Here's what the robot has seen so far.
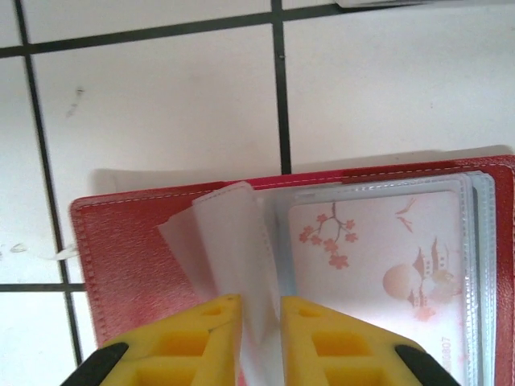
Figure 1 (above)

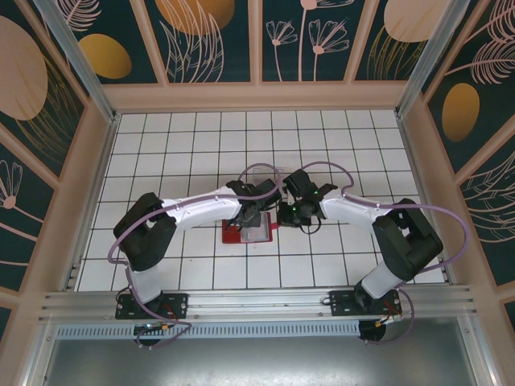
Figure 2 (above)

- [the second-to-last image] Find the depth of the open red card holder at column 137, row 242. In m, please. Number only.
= 0.114
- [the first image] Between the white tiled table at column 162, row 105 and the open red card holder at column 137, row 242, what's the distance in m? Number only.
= 0.052
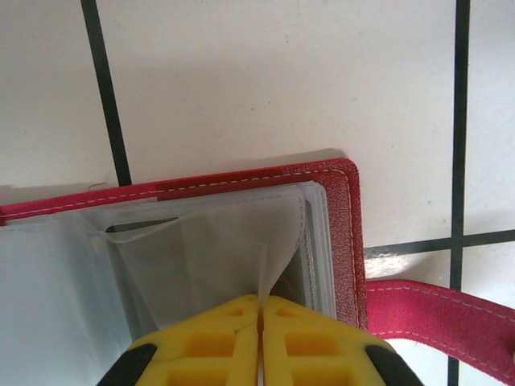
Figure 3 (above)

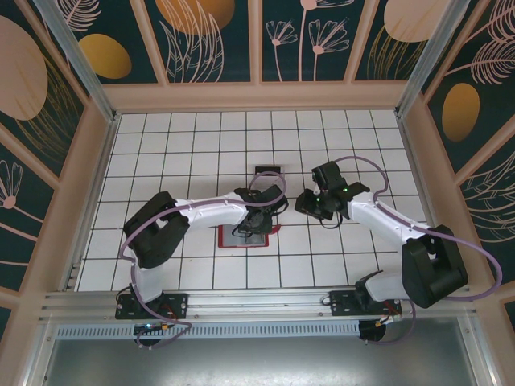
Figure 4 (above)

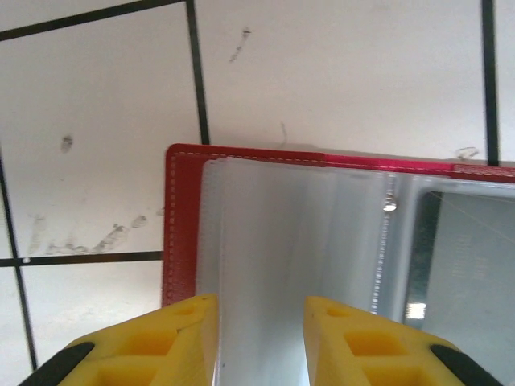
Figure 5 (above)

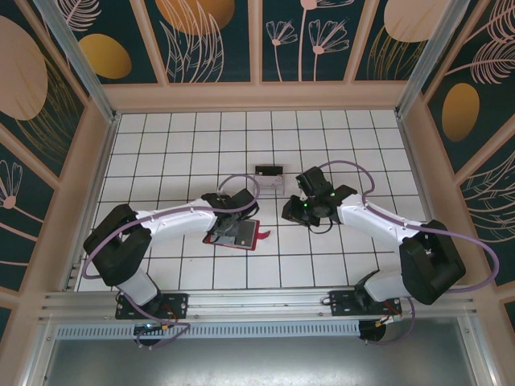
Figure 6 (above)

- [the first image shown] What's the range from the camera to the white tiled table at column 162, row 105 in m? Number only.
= 0.121
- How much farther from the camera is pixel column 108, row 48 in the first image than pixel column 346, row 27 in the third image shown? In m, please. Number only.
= 0.035
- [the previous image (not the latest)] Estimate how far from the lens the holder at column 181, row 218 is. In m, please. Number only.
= 0.124
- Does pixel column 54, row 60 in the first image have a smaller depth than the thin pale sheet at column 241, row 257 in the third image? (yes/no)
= no
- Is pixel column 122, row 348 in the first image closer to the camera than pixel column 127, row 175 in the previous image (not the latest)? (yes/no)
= yes
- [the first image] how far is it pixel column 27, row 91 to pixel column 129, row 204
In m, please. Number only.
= 0.068
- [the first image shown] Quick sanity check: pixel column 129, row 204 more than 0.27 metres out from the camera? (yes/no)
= no
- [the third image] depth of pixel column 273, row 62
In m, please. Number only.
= 0.087
